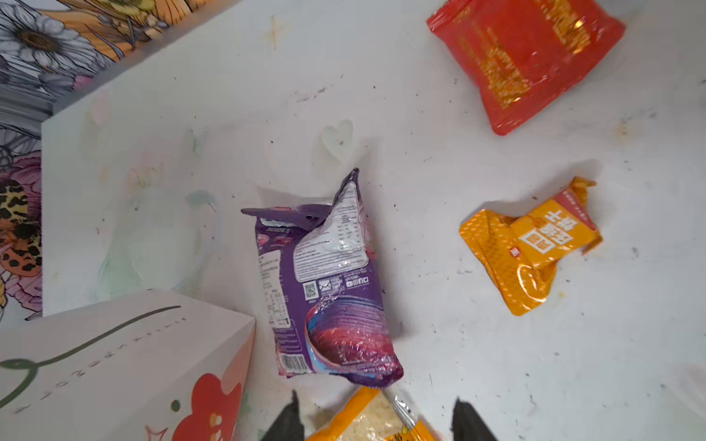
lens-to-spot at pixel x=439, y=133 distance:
246mm.
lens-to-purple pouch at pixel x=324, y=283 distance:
232mm.
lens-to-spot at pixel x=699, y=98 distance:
171mm.
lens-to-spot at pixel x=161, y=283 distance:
404mm.
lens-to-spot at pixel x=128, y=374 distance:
213mm.
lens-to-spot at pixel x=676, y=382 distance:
163mm.
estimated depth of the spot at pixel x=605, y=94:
195mm.
